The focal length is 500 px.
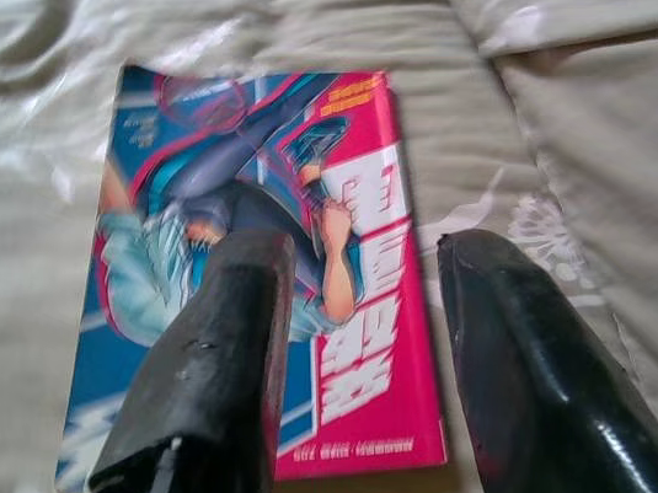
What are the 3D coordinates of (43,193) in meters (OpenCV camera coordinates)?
(-0.156, -0.029, 0.275)

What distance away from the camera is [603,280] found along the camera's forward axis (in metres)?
0.224

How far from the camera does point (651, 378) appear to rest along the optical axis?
0.658 ft

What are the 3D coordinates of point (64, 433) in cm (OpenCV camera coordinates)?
(-10.9, 7.7, 20.6)

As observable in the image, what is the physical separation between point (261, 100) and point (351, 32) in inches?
3.43

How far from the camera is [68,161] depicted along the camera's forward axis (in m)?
0.285

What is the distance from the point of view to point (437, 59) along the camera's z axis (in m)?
0.310

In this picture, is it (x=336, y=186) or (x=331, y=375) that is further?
(x=336, y=186)

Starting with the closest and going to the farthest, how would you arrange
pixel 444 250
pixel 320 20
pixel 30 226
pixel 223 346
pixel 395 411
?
pixel 223 346
pixel 444 250
pixel 395 411
pixel 30 226
pixel 320 20

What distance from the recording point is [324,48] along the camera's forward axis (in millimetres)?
325

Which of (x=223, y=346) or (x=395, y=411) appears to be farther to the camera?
(x=395, y=411)

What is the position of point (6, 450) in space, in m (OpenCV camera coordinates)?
(-0.135, 0.086, 0.212)

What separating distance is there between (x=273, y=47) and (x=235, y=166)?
10.7cm

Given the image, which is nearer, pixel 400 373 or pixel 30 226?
pixel 400 373

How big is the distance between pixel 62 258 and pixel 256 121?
12.6 cm

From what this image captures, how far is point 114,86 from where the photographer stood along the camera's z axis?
31.4 centimetres

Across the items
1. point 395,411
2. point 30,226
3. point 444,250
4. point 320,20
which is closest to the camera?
point 444,250

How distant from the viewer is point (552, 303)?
2.61 inches

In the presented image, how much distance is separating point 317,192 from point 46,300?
143mm

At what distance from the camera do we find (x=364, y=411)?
0.682 feet

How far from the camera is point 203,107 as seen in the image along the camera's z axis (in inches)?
11.41

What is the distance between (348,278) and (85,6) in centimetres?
27.6

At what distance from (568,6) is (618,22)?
3.0 centimetres
